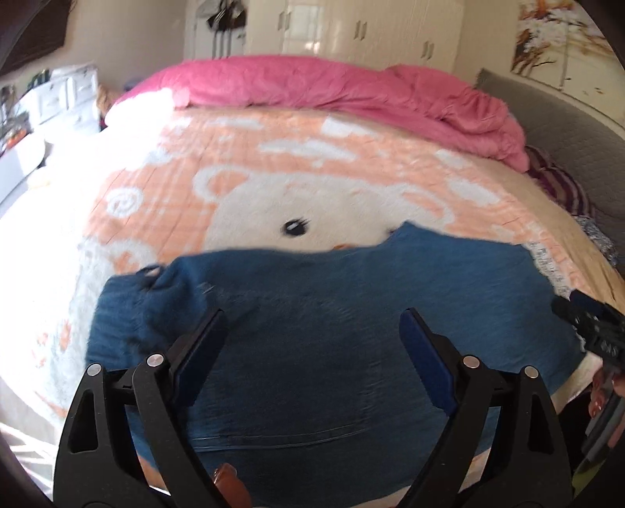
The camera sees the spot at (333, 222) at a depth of 0.268 m.
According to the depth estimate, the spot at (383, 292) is 0.181 m from the camera.
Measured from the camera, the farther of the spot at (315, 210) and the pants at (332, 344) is the spot at (315, 210).
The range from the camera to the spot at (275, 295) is 0.154 m.
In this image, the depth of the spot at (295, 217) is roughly 0.265 m.
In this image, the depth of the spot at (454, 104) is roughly 0.648 m.
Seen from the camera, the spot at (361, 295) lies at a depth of 0.175 m.
